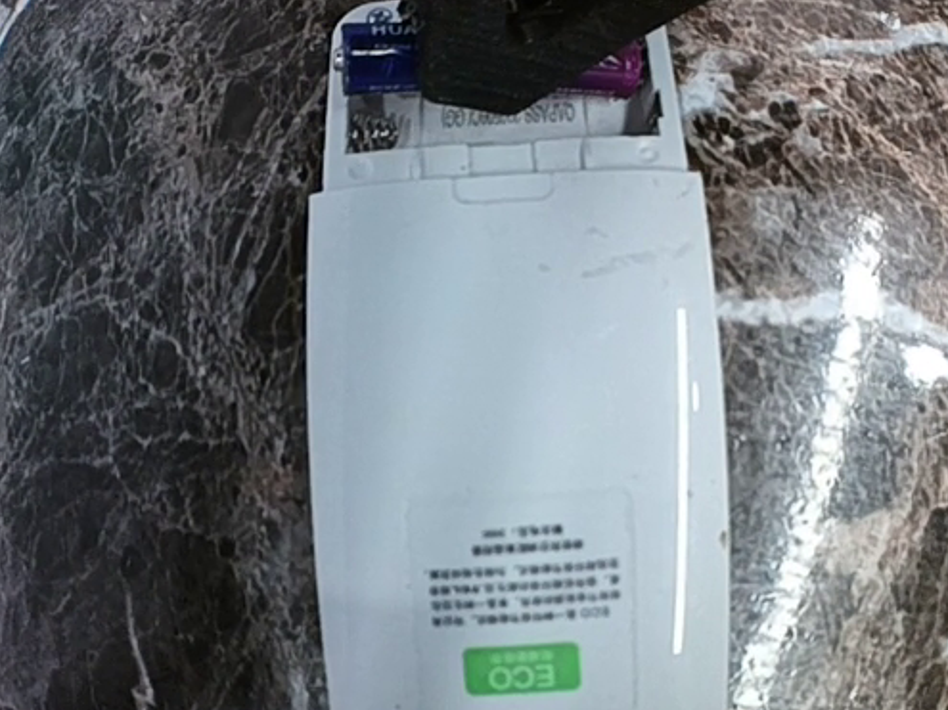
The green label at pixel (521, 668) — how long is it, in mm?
14

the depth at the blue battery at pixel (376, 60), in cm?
7.8

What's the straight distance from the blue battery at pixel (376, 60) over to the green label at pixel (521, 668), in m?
0.082

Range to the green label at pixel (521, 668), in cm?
7.9

